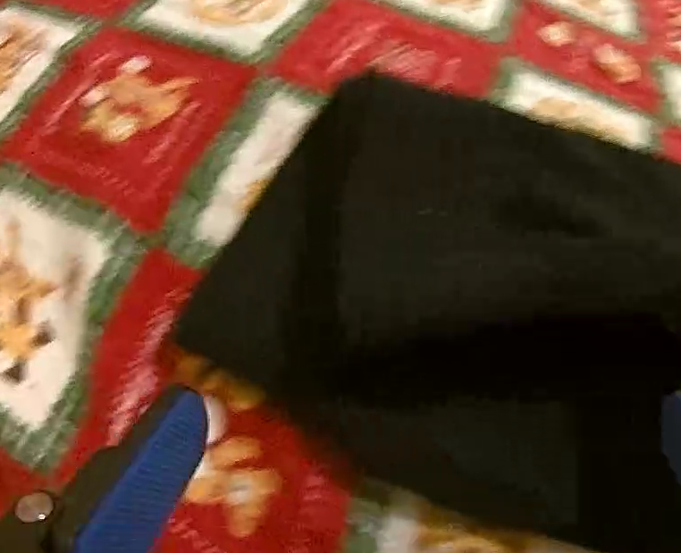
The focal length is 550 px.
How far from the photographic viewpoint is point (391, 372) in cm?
16.3

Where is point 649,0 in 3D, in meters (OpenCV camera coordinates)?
(0.256, -0.234, 0.366)

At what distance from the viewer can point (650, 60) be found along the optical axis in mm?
295

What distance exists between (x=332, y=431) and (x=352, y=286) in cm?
4.5

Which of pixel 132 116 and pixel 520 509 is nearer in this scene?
pixel 520 509

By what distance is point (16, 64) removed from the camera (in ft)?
0.748

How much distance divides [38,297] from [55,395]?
0.038 meters

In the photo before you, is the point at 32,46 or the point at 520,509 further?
the point at 32,46

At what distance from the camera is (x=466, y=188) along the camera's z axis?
0.183 m

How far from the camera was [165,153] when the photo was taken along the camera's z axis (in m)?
0.206

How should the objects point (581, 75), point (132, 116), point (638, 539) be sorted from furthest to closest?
1. point (581, 75)
2. point (132, 116)
3. point (638, 539)

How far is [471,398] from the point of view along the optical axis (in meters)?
0.161

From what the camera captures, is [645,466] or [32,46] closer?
[645,466]

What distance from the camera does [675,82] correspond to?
0.284 metres

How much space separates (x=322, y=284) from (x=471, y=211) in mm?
56

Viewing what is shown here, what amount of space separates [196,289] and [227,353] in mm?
23

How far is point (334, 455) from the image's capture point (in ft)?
0.532

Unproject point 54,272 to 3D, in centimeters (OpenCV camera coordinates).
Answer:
(-10.6, 0.1, 18.1)

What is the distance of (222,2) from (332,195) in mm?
155

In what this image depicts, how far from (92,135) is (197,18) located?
91 millimetres

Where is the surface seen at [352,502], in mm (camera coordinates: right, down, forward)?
(2, 68, 156)

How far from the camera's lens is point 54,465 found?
0.479 ft

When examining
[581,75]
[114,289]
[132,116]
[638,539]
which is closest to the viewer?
[638,539]
